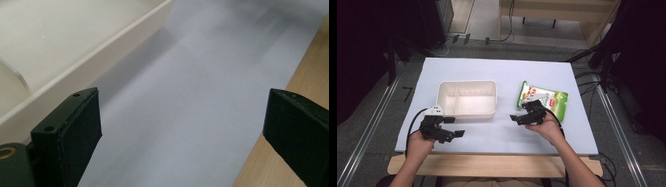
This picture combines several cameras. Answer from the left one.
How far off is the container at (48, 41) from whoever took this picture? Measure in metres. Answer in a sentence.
Along the camera's viewing axis, the container at (48, 41) is 0.193 metres out.
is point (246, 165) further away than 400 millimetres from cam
Nope
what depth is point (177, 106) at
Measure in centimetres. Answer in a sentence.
In this image, the depth of point (177, 106) is roughly 19.9 centimetres.
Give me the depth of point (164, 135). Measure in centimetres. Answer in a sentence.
The camera sees point (164, 135) at a depth of 18.2 centimetres.
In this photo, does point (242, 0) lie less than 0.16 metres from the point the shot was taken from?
Nope
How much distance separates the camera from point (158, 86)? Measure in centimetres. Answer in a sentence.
Relative to the camera, point (158, 86) sits at a depth of 20.4 centimetres.
